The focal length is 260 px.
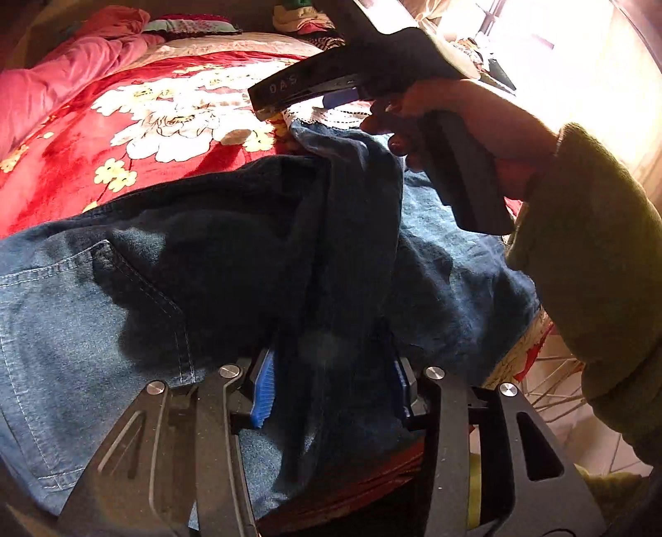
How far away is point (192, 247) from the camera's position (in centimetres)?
10.2

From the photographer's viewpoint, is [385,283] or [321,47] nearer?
[385,283]

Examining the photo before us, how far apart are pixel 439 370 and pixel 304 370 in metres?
0.06

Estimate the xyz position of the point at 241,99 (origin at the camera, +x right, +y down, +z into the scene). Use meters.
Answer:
(-0.107, -0.196, 0.244)

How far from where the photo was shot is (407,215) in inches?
7.15

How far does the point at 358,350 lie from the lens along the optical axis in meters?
0.12

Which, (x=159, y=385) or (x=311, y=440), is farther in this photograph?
(x=311, y=440)

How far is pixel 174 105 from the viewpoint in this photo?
8.27 inches

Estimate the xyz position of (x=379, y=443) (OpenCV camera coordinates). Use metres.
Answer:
(0.024, 0.090, 0.103)

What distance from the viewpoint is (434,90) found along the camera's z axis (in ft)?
0.33

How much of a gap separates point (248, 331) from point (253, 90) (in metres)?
0.16

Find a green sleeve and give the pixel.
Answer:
[600, 248]

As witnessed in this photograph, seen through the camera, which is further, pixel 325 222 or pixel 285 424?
pixel 325 222

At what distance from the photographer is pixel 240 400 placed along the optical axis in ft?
0.23

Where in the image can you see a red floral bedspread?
[124, 124]

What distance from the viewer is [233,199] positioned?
128mm

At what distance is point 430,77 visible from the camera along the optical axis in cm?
9.6

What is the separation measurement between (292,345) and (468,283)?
129mm

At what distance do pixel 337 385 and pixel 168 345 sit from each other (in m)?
0.08
